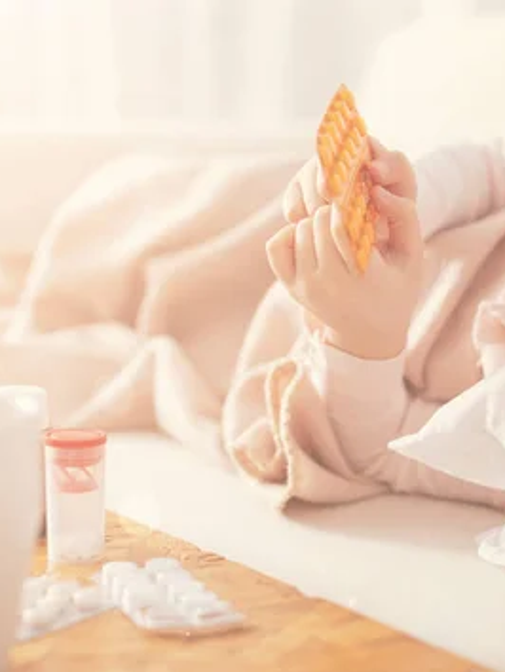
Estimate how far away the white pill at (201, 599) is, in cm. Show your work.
Endpoints: (174, 600), (226, 603)
Actual span ~ 2.5 cm
Span in the image = sqrt((226 - 174)**2 + (603 - 600)**2) = 52 px
Focal length ~ 1370 px
Depth = focal length * actual span / span in the image = 1370 * 2.5 / 52 = 65.9 cm
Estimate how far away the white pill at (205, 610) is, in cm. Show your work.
Endpoints: (182, 611), (230, 606)
Actual span ~ 2.3 cm
Span in the image = sqrt((230 - 182)**2 + (611 - 606)**2) = 48 px
Depth = focal length * actual span / span in the image = 1370 * 2.3 / 48 = 65.6 cm
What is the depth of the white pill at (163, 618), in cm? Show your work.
Endpoints: (132, 616), (188, 623)
Actual span ~ 2.6 cm
Span in the image = sqrt((188 - 132)**2 + (623 - 616)**2) = 56 px
Depth = focal length * actual span / span in the image = 1370 * 2.6 / 56 = 63.6 cm
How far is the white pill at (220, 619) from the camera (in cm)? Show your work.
Endpoints: (191, 623), (243, 616)
Actual span ~ 2.5 cm
Span in the image = sqrt((243 - 191)**2 + (623 - 616)**2) = 52 px
Depth = focal length * actual span / span in the image = 1370 * 2.5 / 52 = 65.9 cm
